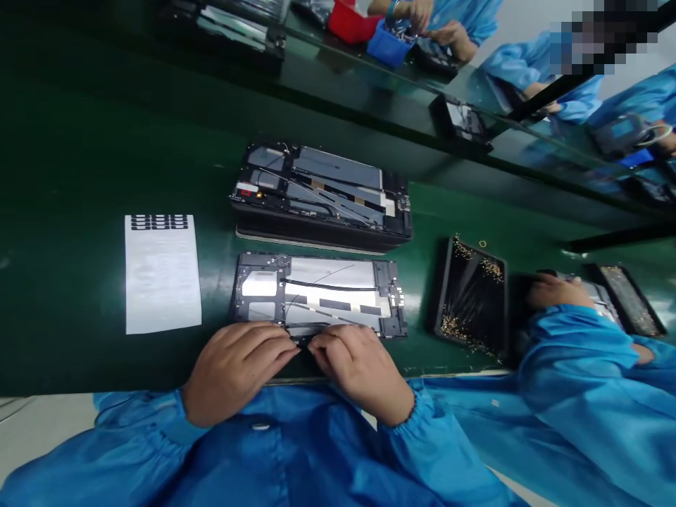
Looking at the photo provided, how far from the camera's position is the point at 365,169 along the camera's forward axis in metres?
0.343

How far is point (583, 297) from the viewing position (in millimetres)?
455

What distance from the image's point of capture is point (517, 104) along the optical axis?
0.942 metres

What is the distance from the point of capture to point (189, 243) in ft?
0.876

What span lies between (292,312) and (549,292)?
0.503 meters

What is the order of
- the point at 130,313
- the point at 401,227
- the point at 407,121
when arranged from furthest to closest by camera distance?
1. the point at 407,121
2. the point at 401,227
3. the point at 130,313

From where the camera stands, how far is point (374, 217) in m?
0.310

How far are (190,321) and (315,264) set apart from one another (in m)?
0.181

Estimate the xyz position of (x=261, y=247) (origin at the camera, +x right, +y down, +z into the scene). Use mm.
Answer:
(-113, -13, 314)

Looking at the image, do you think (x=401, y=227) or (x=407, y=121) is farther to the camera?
(x=407, y=121)

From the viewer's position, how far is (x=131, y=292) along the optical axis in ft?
0.735

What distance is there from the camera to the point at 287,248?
1.096 feet

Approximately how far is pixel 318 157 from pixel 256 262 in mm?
214

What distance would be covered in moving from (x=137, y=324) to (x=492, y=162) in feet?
3.332

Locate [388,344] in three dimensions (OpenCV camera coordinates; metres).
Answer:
(0.076, 0.186, 0.353)

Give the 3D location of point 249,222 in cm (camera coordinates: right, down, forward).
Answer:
(-11.6, -5.4, 27.8)

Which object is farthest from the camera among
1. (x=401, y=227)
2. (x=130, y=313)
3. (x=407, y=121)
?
(x=407, y=121)

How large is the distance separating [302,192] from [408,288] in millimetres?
296

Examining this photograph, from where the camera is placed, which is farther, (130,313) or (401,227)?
(401,227)

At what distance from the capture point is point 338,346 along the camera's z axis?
0.777ft

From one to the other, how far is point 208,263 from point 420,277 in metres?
0.366

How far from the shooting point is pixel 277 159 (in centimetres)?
27.6
